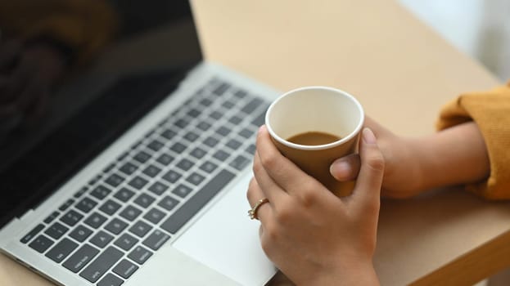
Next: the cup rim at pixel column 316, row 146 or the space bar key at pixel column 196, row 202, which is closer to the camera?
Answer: The cup rim.
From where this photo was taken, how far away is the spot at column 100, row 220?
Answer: Around 90.1 cm.
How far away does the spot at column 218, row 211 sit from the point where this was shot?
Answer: Around 90.1 cm.
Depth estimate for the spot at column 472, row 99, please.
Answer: Around 91.4 cm.
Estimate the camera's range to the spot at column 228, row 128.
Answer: Around 99.2 cm.
